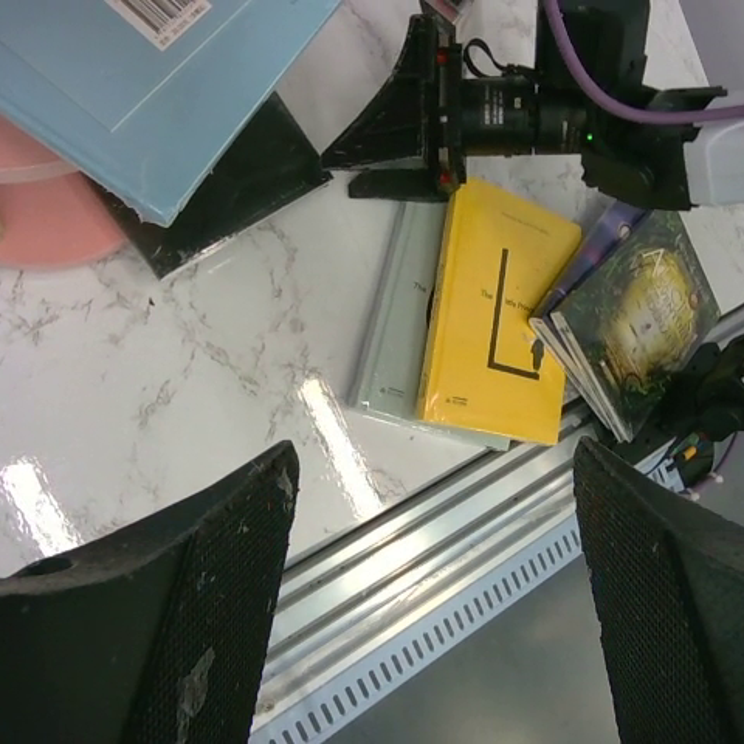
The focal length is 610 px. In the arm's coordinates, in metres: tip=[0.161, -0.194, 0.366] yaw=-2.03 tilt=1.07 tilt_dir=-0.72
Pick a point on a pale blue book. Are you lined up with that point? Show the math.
Pale blue book: at (140, 89)
Going straight down, the gripper lands at: (240, 456)
Error right in the image ≈ -0.075 m
Error up in the image ≈ 0.149 m
Image right, in the arm's axes = (cos(yaw), sin(yaw)) = (cos(-2.03), sin(-2.03)) = (-0.443, -0.896)
Image up, in the arm's axes = (-sin(yaw), cos(yaw)) = (0.896, -0.443)
Move = error right · image right + error up · image up = -0.075 · (-0.443, -0.896) + 0.149 · (0.896, -0.443) = (0.167, 0.001) m
New position = tip + move = (0.161, -0.194) + (0.167, 0.001) = (0.328, -0.193) m
Distance to move = √(0.167² + 0.001²) = 0.167 m
Lined up (within 0.02 m)? 0.167 ≥ 0.02, so no
